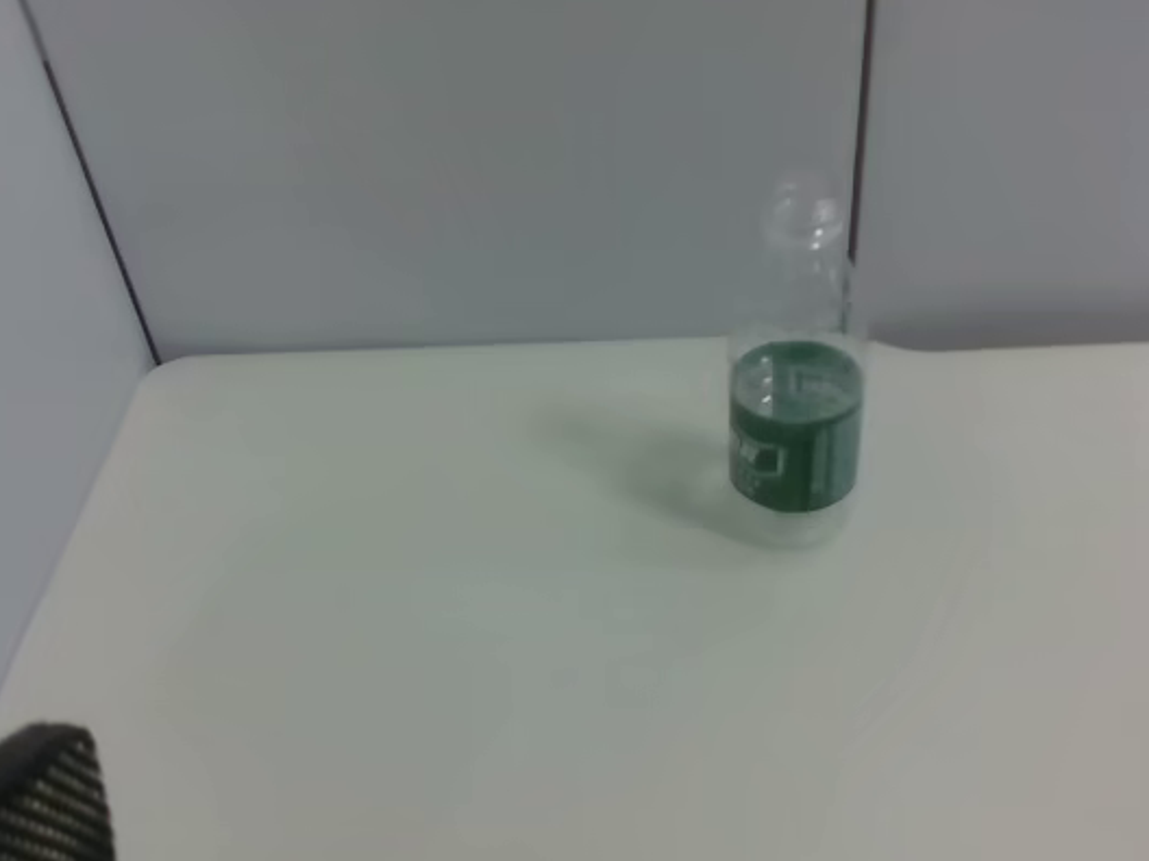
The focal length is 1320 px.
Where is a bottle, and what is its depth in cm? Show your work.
Location: (797, 346)
Edges: (730, 358), (862, 358)
Span in pixels = 862 - 730 = 132 px
Real span ~ 5.5 cm
Distance = focal length * real span / span in pixels = 1320 * 5.5 / 132 = 55.0 cm
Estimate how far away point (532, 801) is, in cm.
49.0
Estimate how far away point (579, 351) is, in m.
0.759
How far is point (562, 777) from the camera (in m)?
0.499
